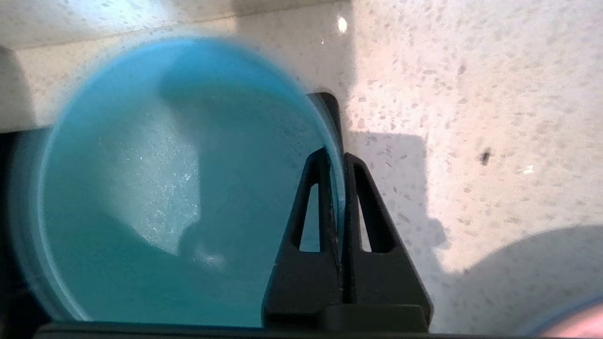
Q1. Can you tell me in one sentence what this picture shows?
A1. A black gripper is closed on the rim of a teal, round, open container above a pale, speckled surface.

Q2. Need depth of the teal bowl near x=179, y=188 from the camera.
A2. I'd say 176 millimeters.

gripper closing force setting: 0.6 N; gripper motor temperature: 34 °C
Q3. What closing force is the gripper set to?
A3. The gripper's closing force is set to 0.6 N.

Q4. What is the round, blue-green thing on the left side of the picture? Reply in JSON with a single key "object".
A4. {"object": "bowl or cup"}

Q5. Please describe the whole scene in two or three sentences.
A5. The view looks down past black gripper fingers that are pinching the edge of a teal, bowl-like container. Beneath them is a pale, speckled surface crossed by shadows, with something black partly hidden behind the container. Part of a pinkish object with a bluish rim shows in the bottom right corner.

